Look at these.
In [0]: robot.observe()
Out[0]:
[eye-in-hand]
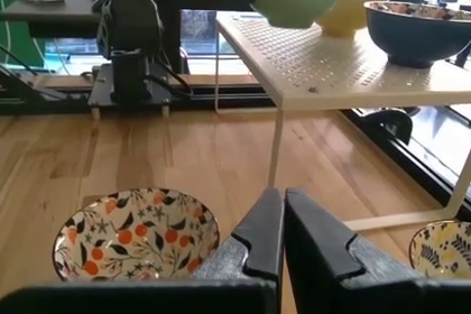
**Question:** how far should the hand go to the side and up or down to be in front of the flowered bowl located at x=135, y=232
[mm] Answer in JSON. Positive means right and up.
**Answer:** {"right_mm": -115, "up_mm": -135}

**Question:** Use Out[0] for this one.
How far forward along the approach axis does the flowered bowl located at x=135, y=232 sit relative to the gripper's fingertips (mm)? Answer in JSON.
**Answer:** {"estimate_mm": 178}

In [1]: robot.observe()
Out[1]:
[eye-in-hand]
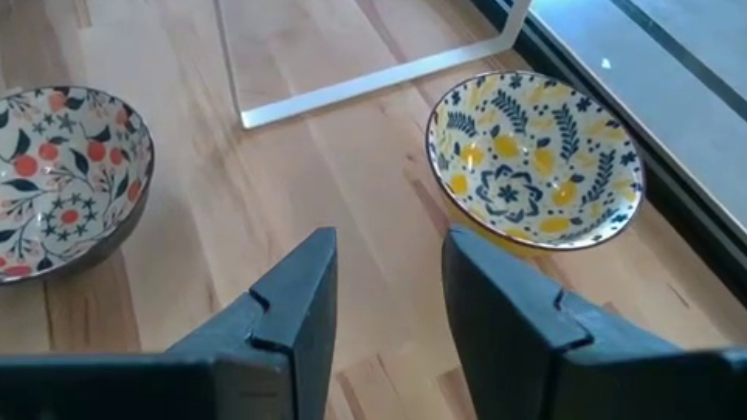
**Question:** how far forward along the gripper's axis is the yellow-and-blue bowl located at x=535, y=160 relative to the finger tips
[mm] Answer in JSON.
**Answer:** {"estimate_mm": 208}

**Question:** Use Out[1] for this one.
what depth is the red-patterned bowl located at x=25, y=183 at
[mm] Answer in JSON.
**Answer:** {"estimate_mm": 296}

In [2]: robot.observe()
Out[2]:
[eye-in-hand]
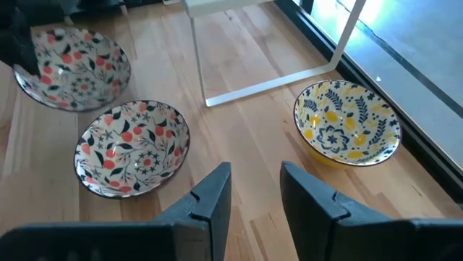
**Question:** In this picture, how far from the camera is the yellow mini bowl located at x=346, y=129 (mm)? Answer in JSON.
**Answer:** {"estimate_mm": 311}

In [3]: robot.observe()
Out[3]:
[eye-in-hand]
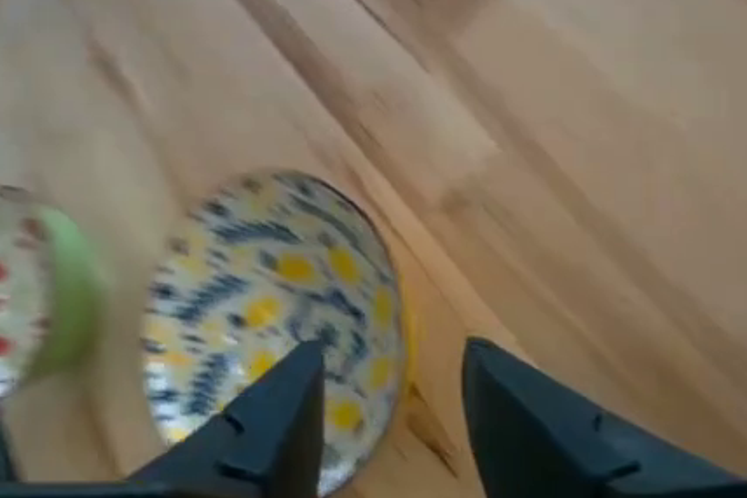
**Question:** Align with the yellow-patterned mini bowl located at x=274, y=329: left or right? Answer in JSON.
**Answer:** {"estimate": "left"}

